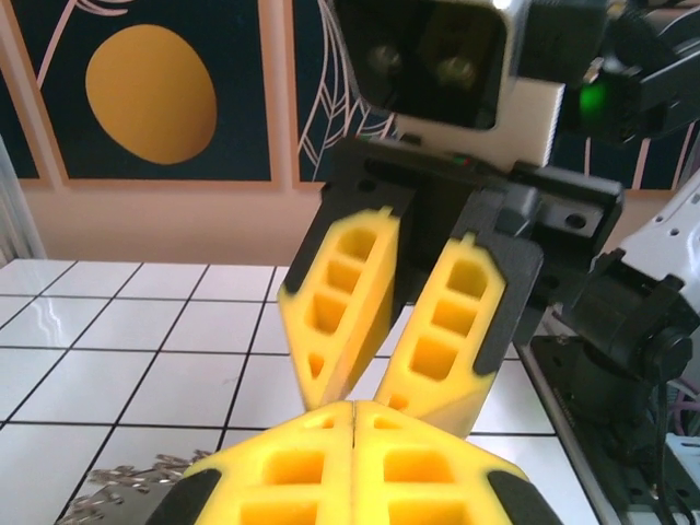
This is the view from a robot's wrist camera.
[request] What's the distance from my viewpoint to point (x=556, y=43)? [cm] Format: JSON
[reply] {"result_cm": 9.3}
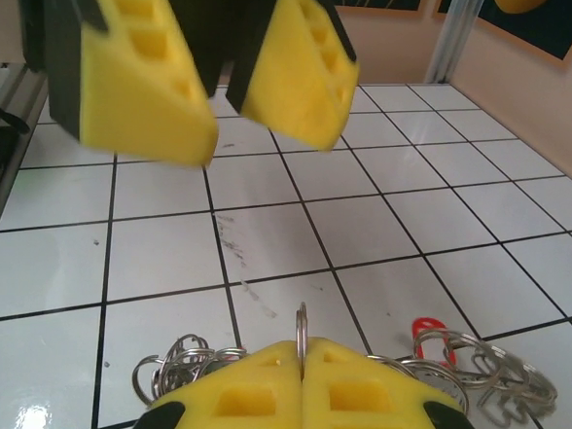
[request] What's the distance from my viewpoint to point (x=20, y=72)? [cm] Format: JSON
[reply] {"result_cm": 59.3}
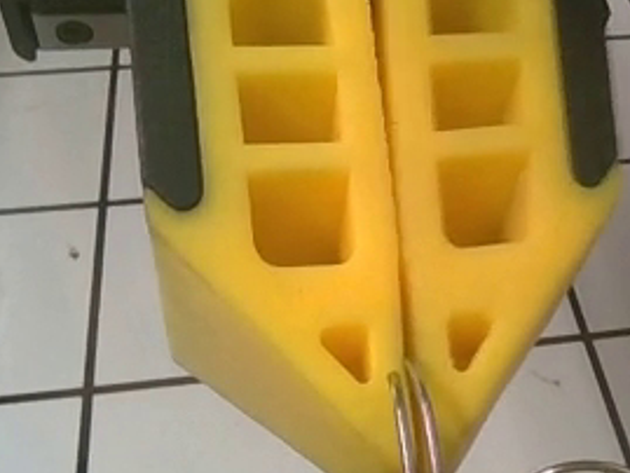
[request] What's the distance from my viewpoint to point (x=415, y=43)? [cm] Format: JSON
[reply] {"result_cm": 10.2}
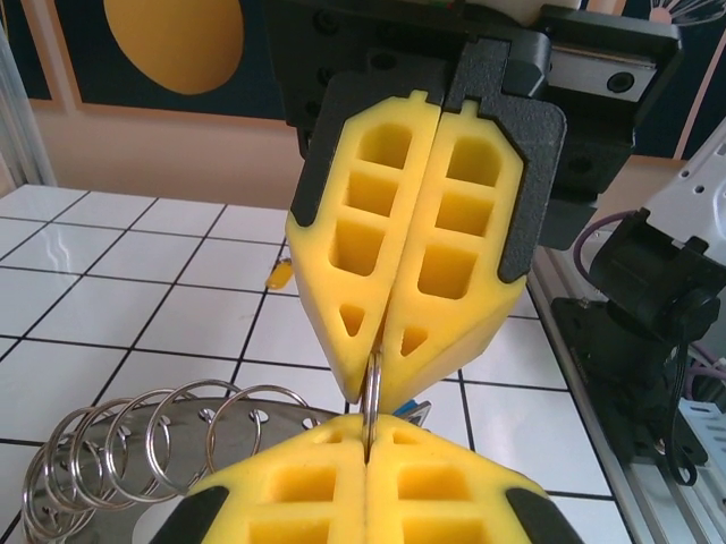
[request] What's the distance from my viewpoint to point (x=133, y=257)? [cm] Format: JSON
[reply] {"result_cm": 51.8}
